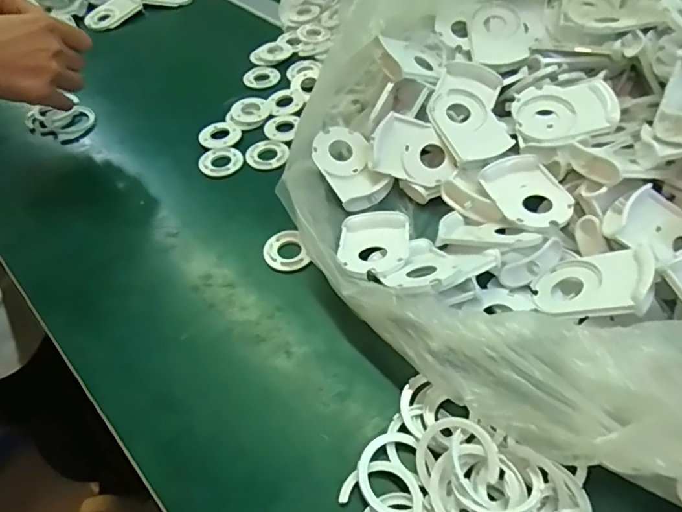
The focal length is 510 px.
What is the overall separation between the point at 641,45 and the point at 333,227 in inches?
13.39

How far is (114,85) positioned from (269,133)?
9.07 inches

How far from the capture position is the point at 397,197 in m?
0.494

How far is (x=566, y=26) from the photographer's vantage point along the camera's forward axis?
52.9 centimetres

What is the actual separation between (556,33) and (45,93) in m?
0.506

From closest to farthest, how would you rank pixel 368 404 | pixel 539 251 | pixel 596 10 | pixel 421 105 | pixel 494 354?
pixel 494 354, pixel 368 404, pixel 539 251, pixel 421 105, pixel 596 10

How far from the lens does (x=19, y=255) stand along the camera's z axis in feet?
1.509

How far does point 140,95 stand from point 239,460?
474 millimetres

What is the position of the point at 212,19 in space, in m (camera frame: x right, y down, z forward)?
(-0.195, -0.357, 0.773)

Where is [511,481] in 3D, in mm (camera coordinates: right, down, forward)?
(100, 132, 299)

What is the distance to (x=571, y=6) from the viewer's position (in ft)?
1.801

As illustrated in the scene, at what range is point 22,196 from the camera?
21.02 inches

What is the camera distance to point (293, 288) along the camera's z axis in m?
0.426

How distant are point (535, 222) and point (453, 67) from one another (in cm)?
19.5

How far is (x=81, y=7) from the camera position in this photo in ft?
2.538

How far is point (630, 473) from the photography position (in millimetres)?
300

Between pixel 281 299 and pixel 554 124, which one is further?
pixel 554 124

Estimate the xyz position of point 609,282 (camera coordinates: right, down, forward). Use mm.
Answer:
(183, 18, 348)

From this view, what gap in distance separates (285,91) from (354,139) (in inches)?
5.91

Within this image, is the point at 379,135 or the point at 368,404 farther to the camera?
the point at 379,135

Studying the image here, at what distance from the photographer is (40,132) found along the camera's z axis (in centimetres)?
59.1

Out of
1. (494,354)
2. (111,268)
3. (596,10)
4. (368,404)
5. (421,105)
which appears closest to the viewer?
(494,354)

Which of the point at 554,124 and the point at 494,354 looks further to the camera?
the point at 554,124
